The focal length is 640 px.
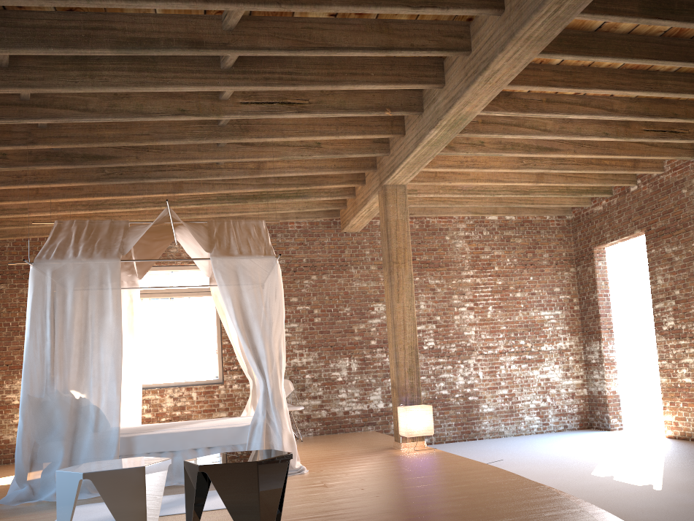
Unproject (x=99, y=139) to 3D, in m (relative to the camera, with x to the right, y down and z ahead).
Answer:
(-2.31, -1.12, 6.21)

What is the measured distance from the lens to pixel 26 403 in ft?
18.4

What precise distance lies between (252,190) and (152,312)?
2686mm

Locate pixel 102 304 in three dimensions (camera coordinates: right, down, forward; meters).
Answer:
(-2.24, 0.41, 5.98)

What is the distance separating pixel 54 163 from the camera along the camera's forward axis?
666 cm

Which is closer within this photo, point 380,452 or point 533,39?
point 533,39

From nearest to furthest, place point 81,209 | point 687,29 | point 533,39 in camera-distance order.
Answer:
point 533,39 → point 687,29 → point 81,209

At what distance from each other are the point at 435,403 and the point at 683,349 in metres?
3.69

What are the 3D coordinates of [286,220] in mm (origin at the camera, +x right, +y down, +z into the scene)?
(-935, -617, 10079)

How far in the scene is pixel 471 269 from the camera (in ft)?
34.9

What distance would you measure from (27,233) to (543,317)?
806 cm

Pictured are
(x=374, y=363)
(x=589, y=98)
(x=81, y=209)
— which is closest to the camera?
(x=589, y=98)

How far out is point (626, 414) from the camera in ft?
54.0

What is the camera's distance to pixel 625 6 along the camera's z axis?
16.0ft

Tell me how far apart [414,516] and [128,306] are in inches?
197

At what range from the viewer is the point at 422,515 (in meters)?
3.88

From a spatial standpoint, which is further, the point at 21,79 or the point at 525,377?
the point at 525,377

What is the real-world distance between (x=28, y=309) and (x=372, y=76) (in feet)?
11.9

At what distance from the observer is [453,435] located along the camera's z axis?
10065 mm

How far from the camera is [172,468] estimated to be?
5.80 meters

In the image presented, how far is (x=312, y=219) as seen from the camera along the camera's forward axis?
33.4ft

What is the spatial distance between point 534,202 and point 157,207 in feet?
19.0

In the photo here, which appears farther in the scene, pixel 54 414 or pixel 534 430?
pixel 534 430
